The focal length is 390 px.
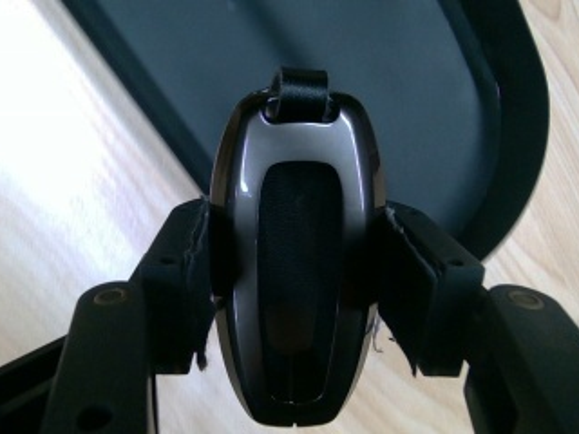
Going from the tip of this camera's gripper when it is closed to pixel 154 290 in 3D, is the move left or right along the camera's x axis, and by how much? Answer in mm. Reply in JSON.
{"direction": "left", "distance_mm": 24}

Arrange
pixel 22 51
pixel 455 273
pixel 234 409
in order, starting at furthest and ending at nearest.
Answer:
pixel 234 409, pixel 22 51, pixel 455 273

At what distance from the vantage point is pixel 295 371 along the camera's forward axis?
0.290 ft

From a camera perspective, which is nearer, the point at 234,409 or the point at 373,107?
the point at 373,107

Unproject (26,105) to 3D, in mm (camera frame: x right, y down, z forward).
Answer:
(-120, -51, 171)

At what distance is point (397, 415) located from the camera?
243 mm

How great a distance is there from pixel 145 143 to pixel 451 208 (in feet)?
0.535

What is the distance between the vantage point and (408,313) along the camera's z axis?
0.258 feet

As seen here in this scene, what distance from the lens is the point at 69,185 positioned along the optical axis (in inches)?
7.12

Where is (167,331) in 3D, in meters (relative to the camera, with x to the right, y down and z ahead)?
(-0.022, 0.021, 0.069)

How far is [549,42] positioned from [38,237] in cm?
27.9

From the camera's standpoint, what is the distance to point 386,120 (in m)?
0.202

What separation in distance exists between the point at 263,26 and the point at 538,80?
0.421 feet

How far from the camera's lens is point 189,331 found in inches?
2.75

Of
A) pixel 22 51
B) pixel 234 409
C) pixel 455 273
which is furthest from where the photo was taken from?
pixel 234 409

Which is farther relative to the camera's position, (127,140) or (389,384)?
(389,384)

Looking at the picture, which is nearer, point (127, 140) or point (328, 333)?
point (328, 333)

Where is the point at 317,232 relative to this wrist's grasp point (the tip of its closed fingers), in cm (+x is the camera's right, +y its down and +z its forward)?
(0.5, -0.3, -3.3)

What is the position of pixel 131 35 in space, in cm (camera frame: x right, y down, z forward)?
(-7.2, -8.3, 17.3)

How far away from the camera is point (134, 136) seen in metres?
0.182

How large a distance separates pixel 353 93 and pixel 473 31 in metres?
0.067

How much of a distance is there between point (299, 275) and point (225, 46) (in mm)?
139

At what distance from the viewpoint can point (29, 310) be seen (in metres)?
0.188

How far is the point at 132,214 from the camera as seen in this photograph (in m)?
0.189

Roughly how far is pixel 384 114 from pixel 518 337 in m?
0.158

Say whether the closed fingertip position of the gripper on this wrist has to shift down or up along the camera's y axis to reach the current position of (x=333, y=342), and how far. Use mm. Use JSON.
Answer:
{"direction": "down", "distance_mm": 21}

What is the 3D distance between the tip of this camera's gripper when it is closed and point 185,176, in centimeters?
9.7
